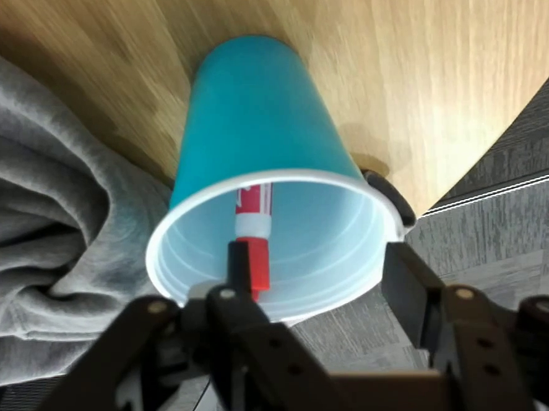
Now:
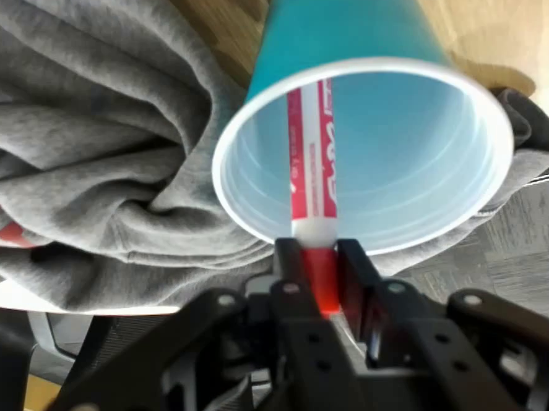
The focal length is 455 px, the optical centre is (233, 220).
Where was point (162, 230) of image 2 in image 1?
[63, 315]
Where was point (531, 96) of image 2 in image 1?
[387, 177]
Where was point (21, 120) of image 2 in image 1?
out of view
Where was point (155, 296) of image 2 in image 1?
[57, 364]
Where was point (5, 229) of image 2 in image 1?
out of view
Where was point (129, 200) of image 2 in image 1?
[28, 286]
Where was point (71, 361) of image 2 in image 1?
out of view
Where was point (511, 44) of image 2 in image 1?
[367, 139]
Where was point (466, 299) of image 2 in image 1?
on the gripper
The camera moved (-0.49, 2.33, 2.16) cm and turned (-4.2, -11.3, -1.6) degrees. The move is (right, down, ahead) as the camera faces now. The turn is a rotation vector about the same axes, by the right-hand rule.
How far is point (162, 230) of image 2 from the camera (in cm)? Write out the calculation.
Match in image 1: (63, 315)
Lens distortion: small
Corrected for the turn = (63, 315) rotated by (4.2, 11.3, 1.6) degrees = (159, 273)
Disparity in y = 273 - 230 = 43 px
Pixels from centre = 273 - 220 = 53 px
Depth = (focal length * move down - pixels from centre * move ahead) / disparity = (455 * 2.33 - 53 * 2.16) / 43 = (1060.15 - 114.48) / 43 = 945.67 / 43 = 22.0 cm
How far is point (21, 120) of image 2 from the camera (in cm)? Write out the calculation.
Match in image 1: out of view, so can't triangulate
Estimated depth ≈ 20.7 cm
